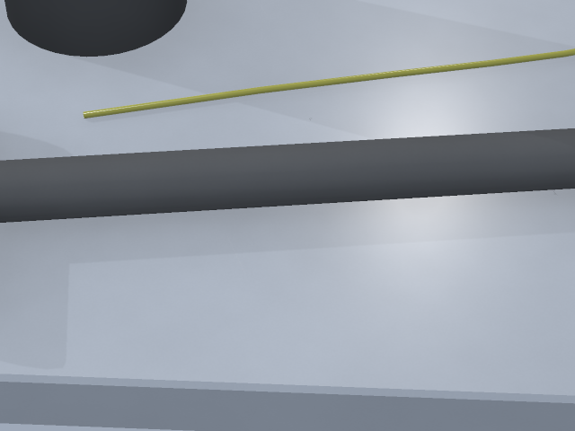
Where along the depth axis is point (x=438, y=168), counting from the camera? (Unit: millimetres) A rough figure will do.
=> 510 mm
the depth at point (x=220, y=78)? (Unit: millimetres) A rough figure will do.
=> 581 mm
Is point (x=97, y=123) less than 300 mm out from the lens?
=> no
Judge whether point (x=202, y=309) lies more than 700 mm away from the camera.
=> no
